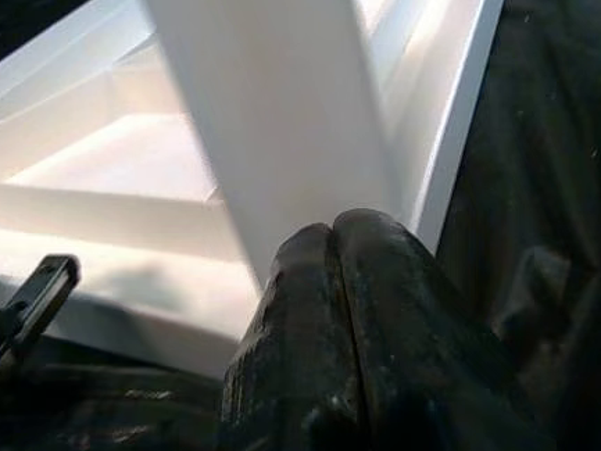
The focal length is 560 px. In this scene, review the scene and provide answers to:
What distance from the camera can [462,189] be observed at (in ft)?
0.737

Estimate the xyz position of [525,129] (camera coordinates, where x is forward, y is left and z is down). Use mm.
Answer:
(248, -99, -42)

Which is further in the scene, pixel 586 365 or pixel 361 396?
pixel 586 365

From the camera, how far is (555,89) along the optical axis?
0.879 feet

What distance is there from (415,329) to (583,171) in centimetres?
18.7

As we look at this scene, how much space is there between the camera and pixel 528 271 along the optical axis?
18.6cm

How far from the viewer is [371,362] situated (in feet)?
0.204

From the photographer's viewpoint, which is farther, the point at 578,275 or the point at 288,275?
the point at 578,275

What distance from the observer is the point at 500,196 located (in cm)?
21.7

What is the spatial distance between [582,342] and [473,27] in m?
0.180

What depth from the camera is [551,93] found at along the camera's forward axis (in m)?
0.267

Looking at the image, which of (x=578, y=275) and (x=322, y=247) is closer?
(x=322, y=247)

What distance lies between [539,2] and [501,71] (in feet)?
0.311

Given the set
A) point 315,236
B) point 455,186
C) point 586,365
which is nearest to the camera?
point 315,236

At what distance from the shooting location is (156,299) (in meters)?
0.173

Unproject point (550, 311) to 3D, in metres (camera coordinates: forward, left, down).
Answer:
(0.172, -0.075, 0.025)

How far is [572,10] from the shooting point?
33.0 centimetres

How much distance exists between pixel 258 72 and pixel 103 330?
119mm

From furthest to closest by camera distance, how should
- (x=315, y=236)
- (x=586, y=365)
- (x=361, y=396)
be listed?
1. (x=586, y=365)
2. (x=315, y=236)
3. (x=361, y=396)

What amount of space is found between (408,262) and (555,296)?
12.3cm

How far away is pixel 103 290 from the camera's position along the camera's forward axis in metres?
0.178

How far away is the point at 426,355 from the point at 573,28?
0.313 metres

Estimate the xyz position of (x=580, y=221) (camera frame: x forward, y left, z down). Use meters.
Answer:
(0.198, -0.097, -0.002)
